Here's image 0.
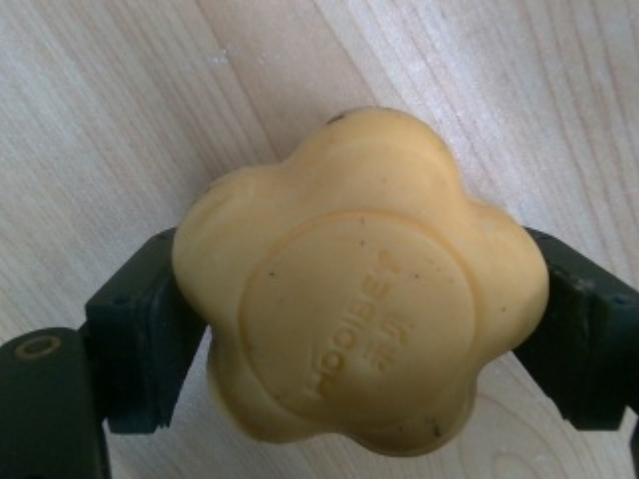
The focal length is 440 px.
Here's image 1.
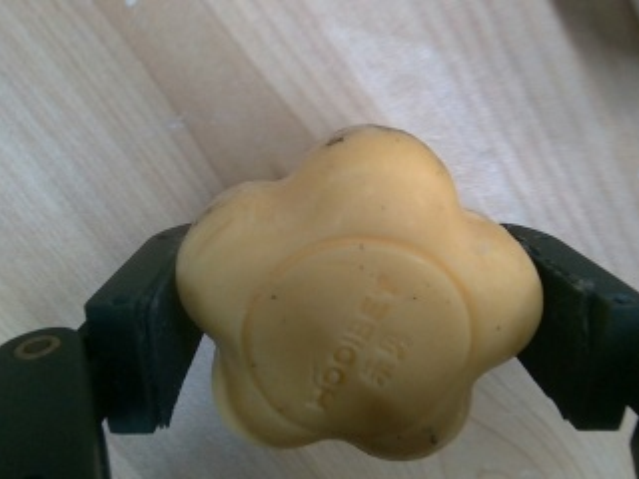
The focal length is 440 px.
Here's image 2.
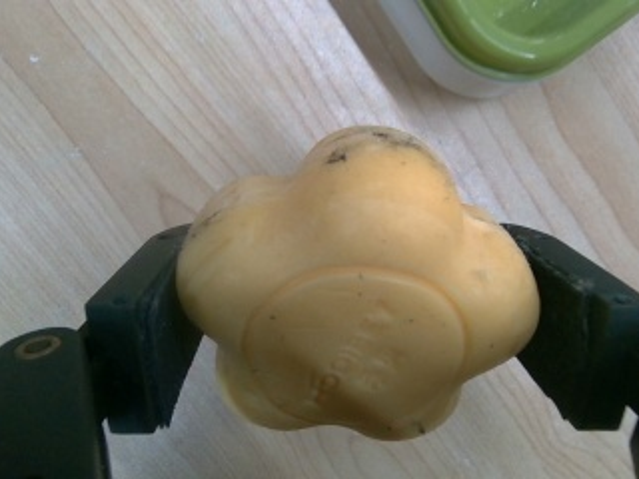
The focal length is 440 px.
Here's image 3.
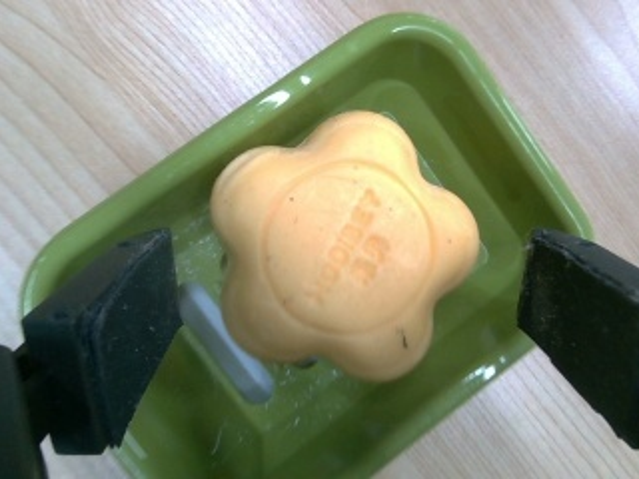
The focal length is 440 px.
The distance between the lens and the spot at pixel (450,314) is 5.1 inches.
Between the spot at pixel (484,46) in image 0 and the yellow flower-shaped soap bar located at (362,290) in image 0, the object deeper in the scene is the spot at pixel (484,46) in image 0.
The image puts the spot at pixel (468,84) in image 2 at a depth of 4.5 inches.
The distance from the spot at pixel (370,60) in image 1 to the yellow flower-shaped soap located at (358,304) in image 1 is 2.5 inches.
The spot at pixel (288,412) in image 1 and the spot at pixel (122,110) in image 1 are 3.1 inches apart.
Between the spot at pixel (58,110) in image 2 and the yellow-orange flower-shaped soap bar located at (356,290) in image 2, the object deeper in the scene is the spot at pixel (58,110) in image 2.
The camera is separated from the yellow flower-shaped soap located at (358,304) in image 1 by 2.4 inches.
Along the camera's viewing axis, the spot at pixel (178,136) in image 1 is 4.0 inches out.
